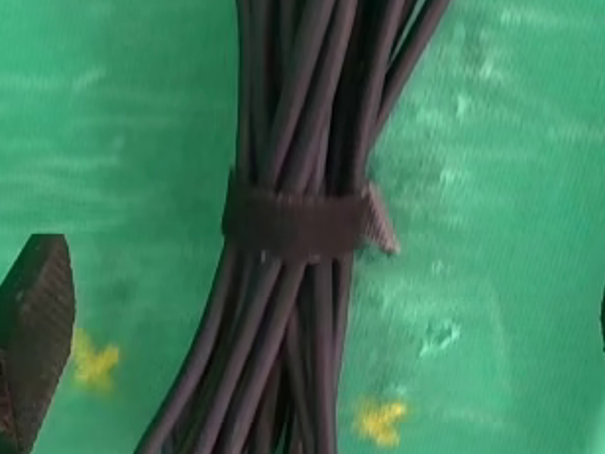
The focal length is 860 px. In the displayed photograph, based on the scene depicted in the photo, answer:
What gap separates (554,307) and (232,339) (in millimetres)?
72

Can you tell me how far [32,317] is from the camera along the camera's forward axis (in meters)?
0.132

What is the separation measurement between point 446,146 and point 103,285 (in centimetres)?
7.9

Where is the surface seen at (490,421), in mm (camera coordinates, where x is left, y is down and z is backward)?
(-42, 44, -195)

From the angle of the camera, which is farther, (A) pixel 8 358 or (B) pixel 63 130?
(B) pixel 63 130

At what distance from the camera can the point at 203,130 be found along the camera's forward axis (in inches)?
6.86

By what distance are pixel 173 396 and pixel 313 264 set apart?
40mm

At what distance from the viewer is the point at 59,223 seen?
18.0cm

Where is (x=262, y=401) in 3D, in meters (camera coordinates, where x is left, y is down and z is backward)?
(0.008, 0.035, -0.171)

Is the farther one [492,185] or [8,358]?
[492,185]

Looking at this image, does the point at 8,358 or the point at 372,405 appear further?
the point at 372,405

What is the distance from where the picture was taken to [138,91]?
17.2cm

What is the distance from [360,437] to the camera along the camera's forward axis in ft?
0.642

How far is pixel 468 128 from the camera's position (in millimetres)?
174

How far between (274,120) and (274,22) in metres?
0.017

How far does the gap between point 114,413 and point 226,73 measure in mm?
81

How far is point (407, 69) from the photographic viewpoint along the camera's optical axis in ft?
0.512

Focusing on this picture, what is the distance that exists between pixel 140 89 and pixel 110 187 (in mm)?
22

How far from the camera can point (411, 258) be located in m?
0.183

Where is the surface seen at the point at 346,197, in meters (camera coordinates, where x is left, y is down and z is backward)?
(-0.008, -0.005, -0.157)

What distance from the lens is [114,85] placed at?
0.171m
